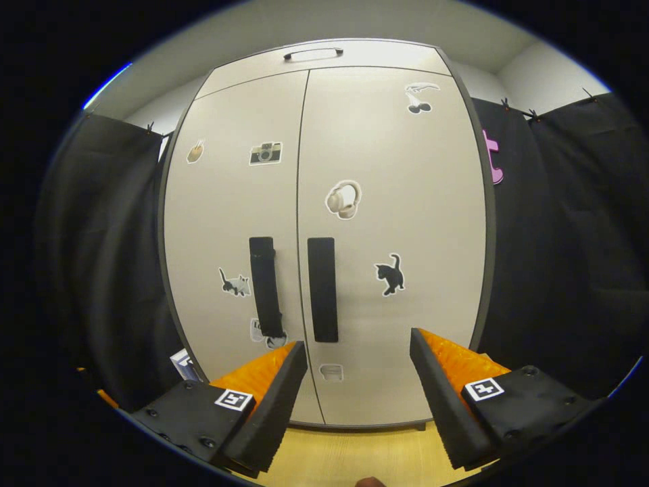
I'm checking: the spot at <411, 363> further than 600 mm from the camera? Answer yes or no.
no

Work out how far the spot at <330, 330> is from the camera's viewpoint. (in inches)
9.9 in

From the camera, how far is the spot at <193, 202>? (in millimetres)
309 mm

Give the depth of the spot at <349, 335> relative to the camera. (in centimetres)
28.9 cm

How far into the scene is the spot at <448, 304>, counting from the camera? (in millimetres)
261 mm

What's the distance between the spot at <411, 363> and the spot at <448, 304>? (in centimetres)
12.8 cm

